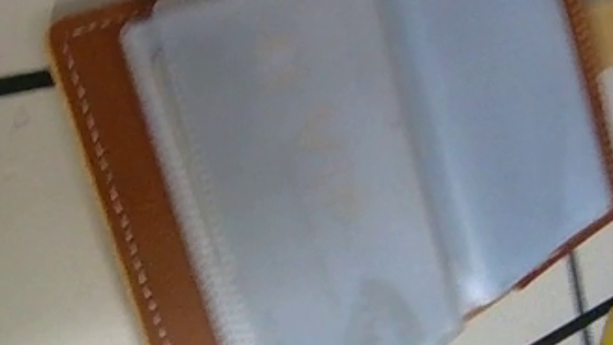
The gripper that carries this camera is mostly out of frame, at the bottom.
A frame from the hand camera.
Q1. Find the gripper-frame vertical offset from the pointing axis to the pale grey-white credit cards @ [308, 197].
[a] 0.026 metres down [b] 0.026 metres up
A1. [a] 0.026 metres down

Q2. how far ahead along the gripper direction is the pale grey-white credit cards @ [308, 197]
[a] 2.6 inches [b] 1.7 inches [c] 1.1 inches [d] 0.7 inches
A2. [a] 2.6 inches

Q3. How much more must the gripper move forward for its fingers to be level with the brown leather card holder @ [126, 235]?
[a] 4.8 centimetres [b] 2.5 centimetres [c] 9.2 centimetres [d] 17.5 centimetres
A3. [a] 4.8 centimetres

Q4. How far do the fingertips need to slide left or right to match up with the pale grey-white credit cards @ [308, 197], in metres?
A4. 0.018 metres to the right

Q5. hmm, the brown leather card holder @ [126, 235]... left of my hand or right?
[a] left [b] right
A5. [a] left

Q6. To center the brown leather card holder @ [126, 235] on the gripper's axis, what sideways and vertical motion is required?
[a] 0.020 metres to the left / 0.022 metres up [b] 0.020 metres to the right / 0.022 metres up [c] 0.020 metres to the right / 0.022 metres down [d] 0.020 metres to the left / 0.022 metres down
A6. [d] 0.020 metres to the left / 0.022 metres down

